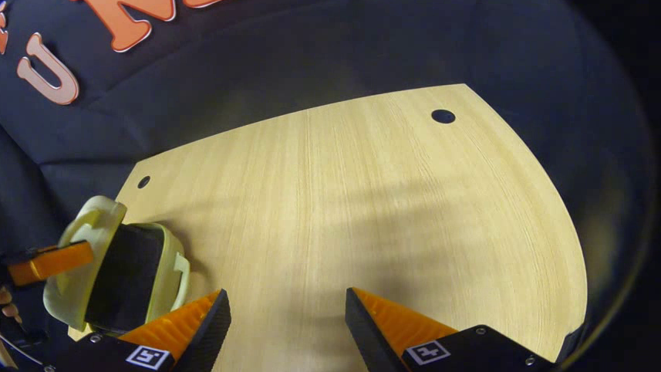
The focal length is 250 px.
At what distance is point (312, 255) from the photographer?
0.381 m

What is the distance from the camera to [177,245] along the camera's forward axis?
380 mm

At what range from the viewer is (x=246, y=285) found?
1.190 ft

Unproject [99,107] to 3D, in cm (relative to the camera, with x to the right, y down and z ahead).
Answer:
(-64.3, -27.0, 44.6)

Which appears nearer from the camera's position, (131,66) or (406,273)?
(406,273)

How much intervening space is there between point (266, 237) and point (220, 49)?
452 mm

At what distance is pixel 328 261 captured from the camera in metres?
0.369

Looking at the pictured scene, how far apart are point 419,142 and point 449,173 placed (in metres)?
0.105

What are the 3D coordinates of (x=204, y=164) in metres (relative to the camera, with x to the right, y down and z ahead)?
(-0.332, -0.066, 0.600)

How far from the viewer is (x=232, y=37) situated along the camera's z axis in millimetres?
399

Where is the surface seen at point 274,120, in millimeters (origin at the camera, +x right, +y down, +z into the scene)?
(-151, -207, 658)

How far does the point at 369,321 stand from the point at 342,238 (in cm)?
28.4

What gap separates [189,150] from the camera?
66.9 centimetres

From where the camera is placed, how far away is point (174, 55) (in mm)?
397

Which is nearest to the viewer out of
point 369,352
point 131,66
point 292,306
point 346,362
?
point 369,352

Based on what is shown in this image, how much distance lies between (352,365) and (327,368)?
0.115 feet

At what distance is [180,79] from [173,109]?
0.118 meters

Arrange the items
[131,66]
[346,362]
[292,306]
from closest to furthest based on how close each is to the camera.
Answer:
[346,362]
[292,306]
[131,66]

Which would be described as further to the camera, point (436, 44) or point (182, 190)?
point (182, 190)

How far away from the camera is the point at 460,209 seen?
377mm

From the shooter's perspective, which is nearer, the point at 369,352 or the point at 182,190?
the point at 369,352

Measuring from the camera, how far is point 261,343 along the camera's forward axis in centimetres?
29.0

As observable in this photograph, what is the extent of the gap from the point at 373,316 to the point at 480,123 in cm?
56.3
